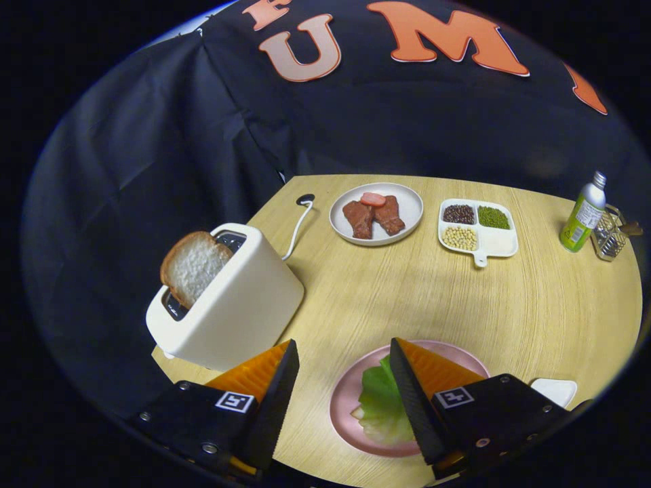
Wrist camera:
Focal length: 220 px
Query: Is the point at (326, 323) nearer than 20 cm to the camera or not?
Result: nope
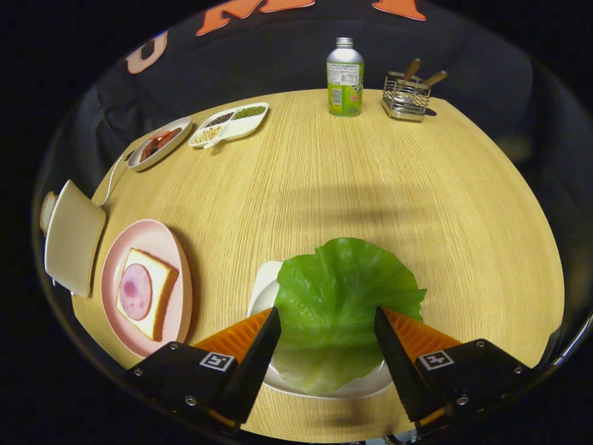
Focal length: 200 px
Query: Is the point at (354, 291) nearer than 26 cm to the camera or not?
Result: yep
